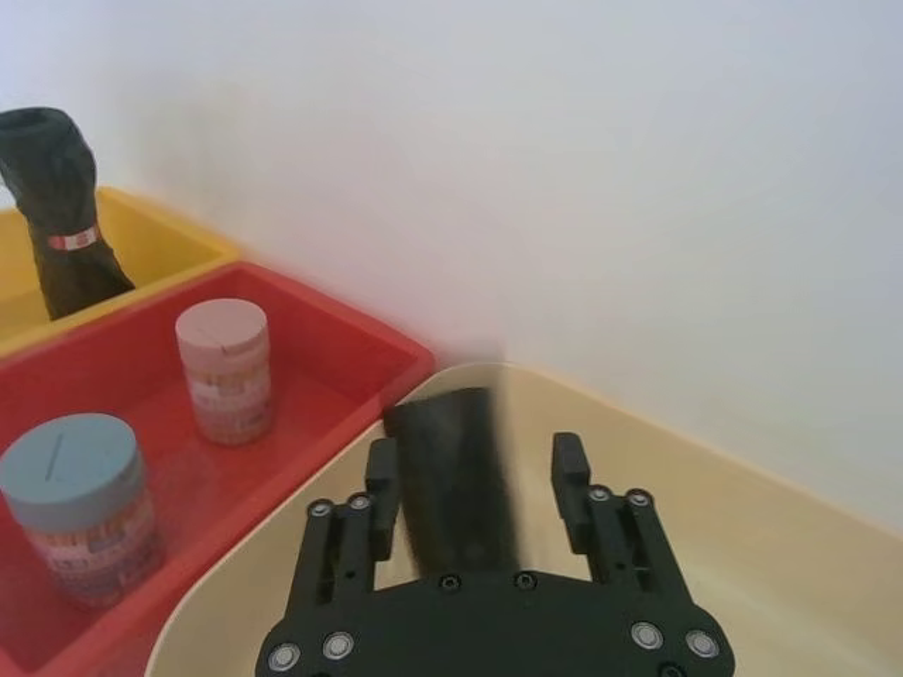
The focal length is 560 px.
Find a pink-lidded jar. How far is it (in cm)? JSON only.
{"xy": [220, 332], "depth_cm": 30.6}
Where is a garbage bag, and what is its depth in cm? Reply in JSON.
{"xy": [48, 169], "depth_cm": 31.6}
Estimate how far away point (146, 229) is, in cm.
43.8
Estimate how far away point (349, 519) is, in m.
0.146
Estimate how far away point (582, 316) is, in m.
0.308
